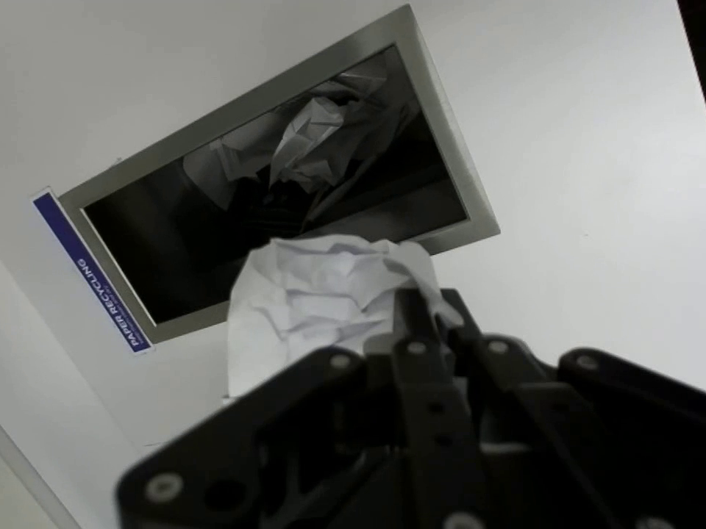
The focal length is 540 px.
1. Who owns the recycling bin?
I can't tell who owns it from the photo.
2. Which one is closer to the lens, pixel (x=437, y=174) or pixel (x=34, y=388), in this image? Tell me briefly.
Pixel (x=437, y=174) is closer to the camera.
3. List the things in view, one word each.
Paper, bin, label, gripper, counter
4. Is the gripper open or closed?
The gripper looks closed on a crumpled piece of white paper.
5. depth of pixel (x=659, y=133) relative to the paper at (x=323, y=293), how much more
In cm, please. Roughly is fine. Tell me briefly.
About 15 cm further away.
